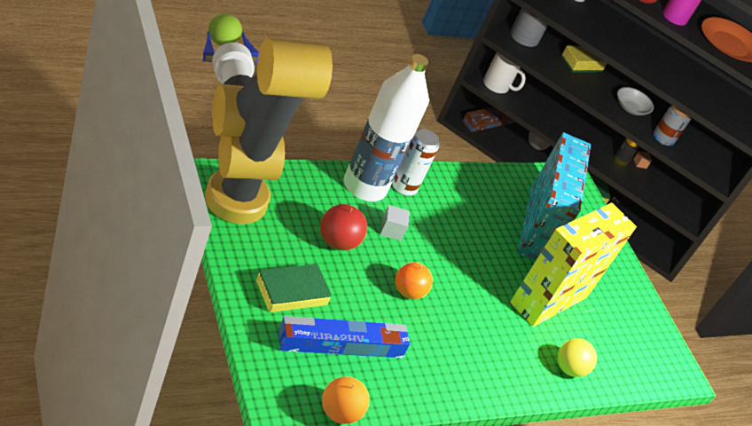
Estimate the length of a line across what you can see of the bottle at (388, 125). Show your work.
True size ≈ 8.4 cm
Endpoints: (369, 117), (412, 136)
Size in pixels = √((412 - 369)² + (136 - 117)²) = 47 px
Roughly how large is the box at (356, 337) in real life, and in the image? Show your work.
True size ≈ 21.8 cm
Endpoints: (278, 333), (409, 341)
Size in pixels = √((409 - 278)² + (341 - 333)²) = 131 px
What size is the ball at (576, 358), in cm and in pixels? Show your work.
True size ≈ 6.5 cm
Endpoints: (558, 358), (596, 358)
Size in pixels = 596 - 558 = 38 px
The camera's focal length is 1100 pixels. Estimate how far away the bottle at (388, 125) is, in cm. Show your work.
Distance from the camera = focal length · true size / size in pixels = 1100 · 8.4 / 47 = 196.6 cm
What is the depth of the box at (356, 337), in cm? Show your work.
Distance from the camera = focal length · true size / size in pixels = 1100 · 21.8 / 131 = 183.1 cm
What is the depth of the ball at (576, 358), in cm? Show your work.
Distance from the camera = focal length · true size / size in pixels = 1100 · 6.5 / 38 = 188.2 cm
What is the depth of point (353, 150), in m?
3.13
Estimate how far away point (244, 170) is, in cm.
185.7
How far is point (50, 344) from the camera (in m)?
2.13
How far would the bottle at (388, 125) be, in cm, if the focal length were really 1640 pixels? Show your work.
Distance from the camera = focal length · true size / size in pixels = 1640 · 8.4 / 47 = 293.1 cm
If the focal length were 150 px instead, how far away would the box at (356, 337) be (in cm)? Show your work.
Distance from the camera = focal length · true size / size in pixels = 150 · 21.8 / 131 = 25.0 cm
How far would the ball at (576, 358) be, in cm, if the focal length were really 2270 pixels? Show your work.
Distance from the camera = focal length · true size / size in pixels = 2270 · 6.5 / 38 = 388.3 cm
